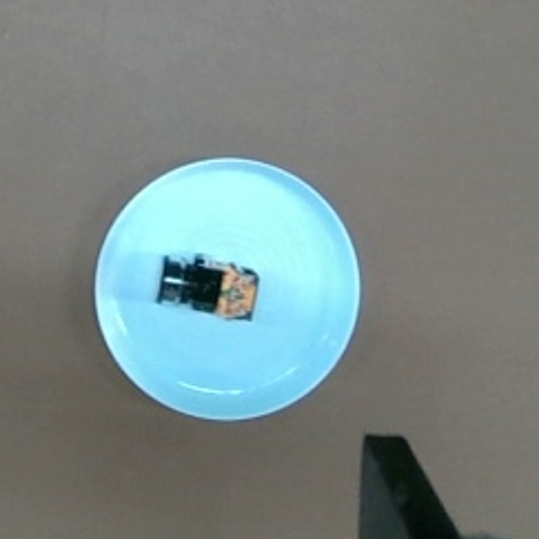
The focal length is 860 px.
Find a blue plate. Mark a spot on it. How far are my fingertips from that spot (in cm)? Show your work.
Where the fingertips would meet: at (117, 456), depth ~ 16.4 cm
Blue plate: at (240, 211), depth ~ 61.3 cm
Ahead = object depth - fingertip depth = 61.3 - 16.4 = 44.9 cm
Right of the fingertips ~ 5.8 cm
Down from the fingertips ~ -1.1 cm
Total distance = sqrt(ahead**2 + right**2 + down**2) = sqrt(44.9**2 + 5.8**2 + (-1.1)**2) = 45.3 cm
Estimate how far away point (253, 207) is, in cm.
61.2
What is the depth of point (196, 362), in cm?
61.5
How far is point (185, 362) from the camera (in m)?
0.615
